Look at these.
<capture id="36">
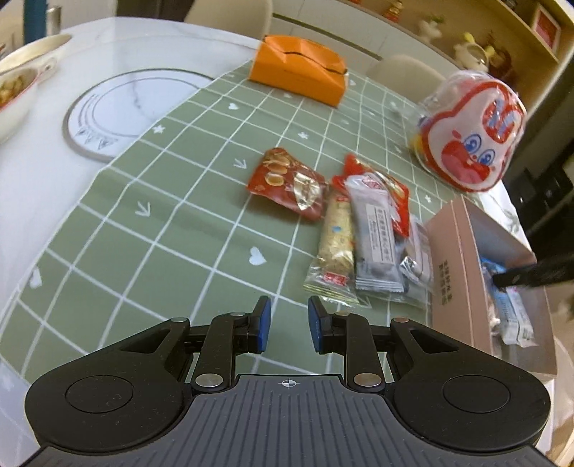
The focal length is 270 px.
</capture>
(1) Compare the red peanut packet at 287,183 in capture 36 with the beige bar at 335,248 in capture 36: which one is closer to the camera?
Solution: The beige bar
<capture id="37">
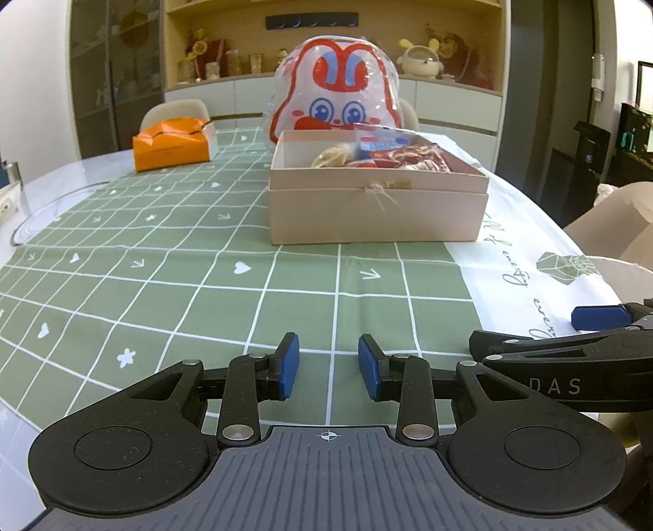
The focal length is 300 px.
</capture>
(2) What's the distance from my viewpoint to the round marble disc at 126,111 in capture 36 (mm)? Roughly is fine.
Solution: ~258 mm
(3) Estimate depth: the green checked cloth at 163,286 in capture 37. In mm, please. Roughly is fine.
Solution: ~209 mm
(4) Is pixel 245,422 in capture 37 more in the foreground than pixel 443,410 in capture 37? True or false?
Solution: True
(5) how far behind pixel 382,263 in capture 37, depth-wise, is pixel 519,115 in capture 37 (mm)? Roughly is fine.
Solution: ~1921 mm
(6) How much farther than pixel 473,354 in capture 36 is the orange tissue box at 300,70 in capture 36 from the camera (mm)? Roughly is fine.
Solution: ~289 mm
